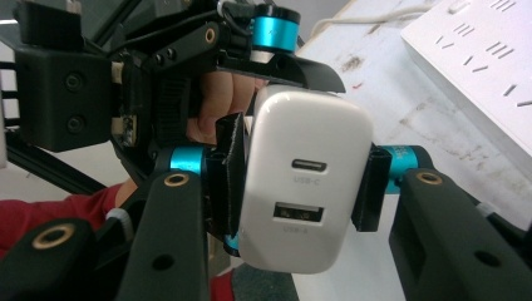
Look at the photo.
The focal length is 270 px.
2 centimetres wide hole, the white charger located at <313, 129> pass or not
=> No
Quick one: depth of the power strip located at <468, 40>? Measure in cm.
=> 18.8
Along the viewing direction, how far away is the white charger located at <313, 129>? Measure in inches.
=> 3.0
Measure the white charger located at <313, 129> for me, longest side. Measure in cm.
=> 5.7
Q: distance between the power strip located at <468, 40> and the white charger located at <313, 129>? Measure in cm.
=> 18.3
